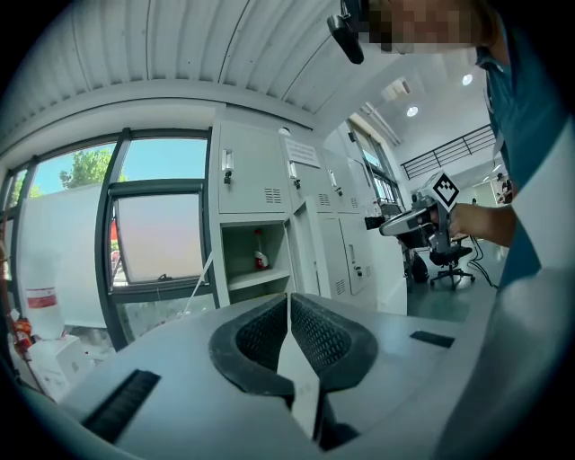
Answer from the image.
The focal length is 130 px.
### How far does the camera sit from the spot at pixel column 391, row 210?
83.7 inches

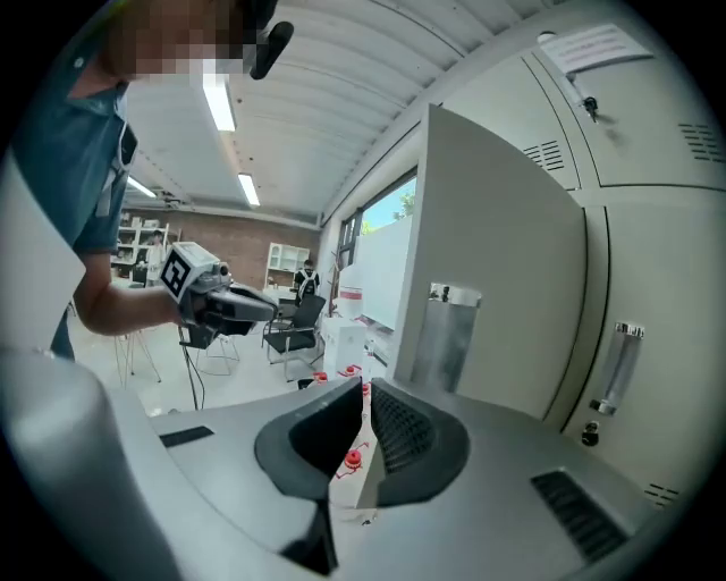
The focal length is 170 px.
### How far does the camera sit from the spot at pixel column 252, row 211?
150.6 inches

